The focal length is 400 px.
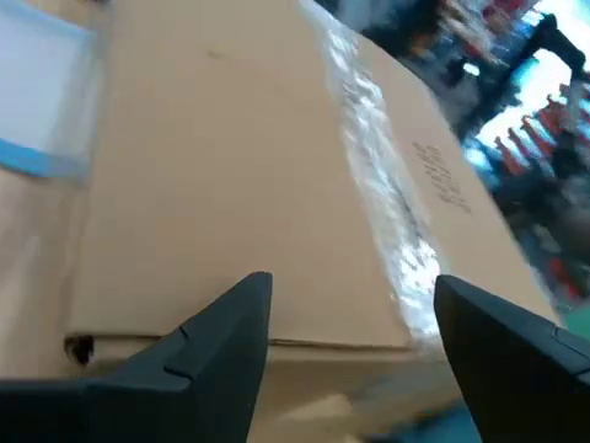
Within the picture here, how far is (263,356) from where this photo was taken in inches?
3.86

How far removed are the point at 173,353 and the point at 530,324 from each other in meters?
0.063

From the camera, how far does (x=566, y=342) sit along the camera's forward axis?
6.4 centimetres

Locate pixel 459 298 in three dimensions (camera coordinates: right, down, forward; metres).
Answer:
(0.037, 0.017, 0.088)

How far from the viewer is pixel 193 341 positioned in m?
0.068

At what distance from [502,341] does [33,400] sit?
0.071 metres

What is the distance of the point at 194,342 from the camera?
6.8cm

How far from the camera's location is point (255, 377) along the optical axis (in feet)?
0.298

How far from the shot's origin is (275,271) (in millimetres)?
131

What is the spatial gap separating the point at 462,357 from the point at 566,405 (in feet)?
0.103

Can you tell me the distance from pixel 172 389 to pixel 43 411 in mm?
18

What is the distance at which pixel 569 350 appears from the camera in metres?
0.062

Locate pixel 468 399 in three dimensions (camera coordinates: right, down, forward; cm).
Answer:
(3.8, 3.9, 8.4)

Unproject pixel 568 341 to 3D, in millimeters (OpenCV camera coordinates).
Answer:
(47, 20, 65)

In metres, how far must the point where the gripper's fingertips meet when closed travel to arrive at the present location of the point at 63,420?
0.081

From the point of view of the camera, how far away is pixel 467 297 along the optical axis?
8.6 cm

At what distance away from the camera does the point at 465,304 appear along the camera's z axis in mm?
85
